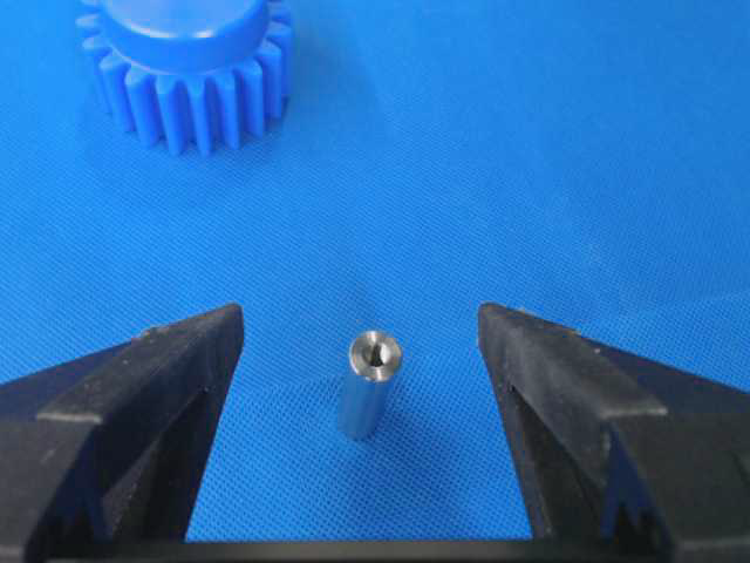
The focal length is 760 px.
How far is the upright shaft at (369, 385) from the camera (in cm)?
18.2
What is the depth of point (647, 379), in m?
0.10
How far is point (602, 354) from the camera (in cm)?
11.2
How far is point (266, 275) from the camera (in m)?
0.24
